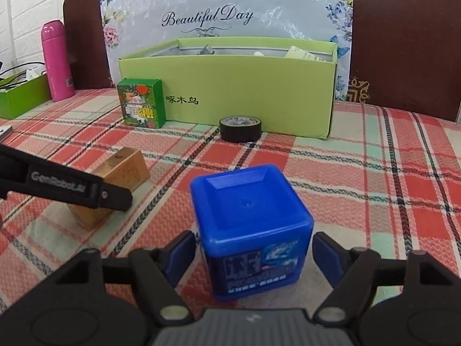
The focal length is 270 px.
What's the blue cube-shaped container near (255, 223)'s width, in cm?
4.7 cm.

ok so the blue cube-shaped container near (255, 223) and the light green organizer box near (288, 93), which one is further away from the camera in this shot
The light green organizer box.

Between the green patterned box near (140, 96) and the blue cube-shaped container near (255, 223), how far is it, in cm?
26.7 cm.

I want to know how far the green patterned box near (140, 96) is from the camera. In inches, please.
12.0 in.

